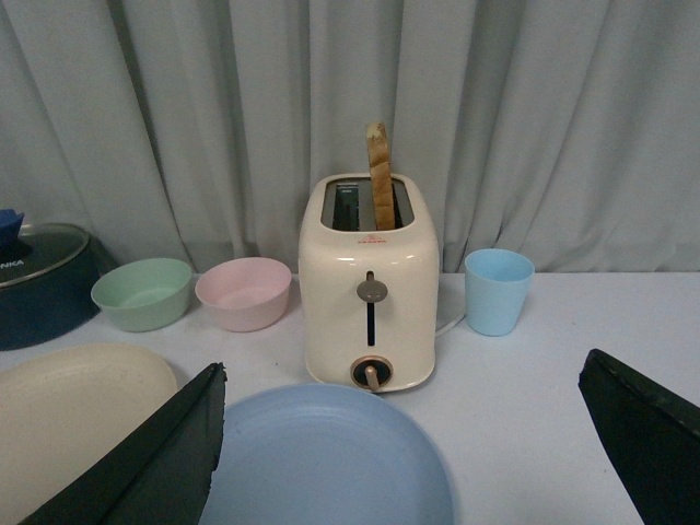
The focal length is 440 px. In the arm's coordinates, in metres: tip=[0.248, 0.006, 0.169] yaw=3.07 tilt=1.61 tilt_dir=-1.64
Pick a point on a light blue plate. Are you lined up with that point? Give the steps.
Light blue plate: pixel (329, 461)
Going straight down, the gripper lands: below the picture
Offset right in the picture ≈ -0.033 m
Offset up in the picture ≈ 0.170 m
Picture right, in the arm's axes = (cos(yaw), sin(yaw)) = (cos(3.07), sin(3.07)) = (-0.997, 0.072)
Picture up, in the arm's axes = (-sin(yaw), cos(yaw)) = (-0.072, -0.997)
Move = offset right × picture right + offset up × picture up = -0.033 × (-0.997, 0.072) + 0.170 × (-0.072, -0.997) = (0.021, -0.172) m
Target = tip + move = (0.248, 0.006) + (0.021, -0.172) = (0.269, -0.166) m
Length of the move = √(0.021² + (-0.172)²) = 0.173 m
Lined up (within 0.02 m)? 0.173 ≥ 0.02, so no
